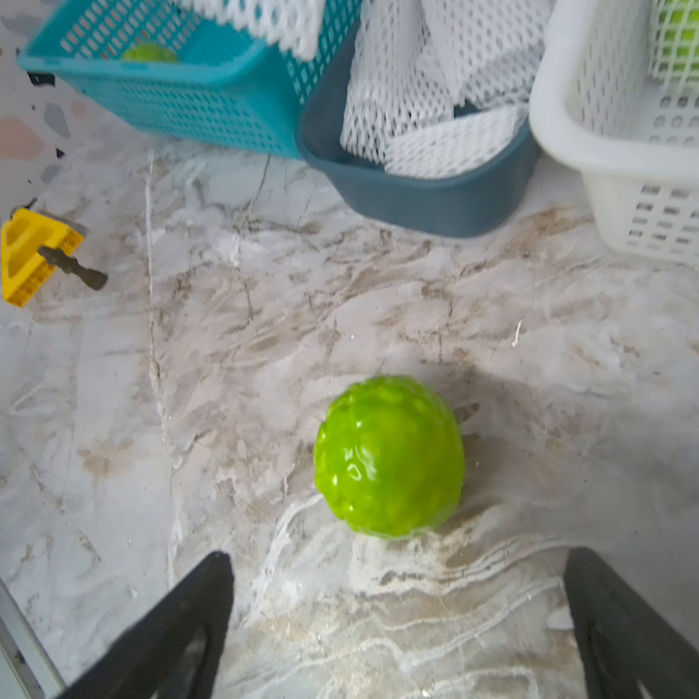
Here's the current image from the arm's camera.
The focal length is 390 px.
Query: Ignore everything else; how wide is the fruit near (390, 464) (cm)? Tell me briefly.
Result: To grasp the fruit near (390, 464), the gripper must open about 7.0 cm.
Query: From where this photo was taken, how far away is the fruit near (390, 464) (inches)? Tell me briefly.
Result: The estimated depth of the fruit near (390, 464) from the camera is 6.5 in.
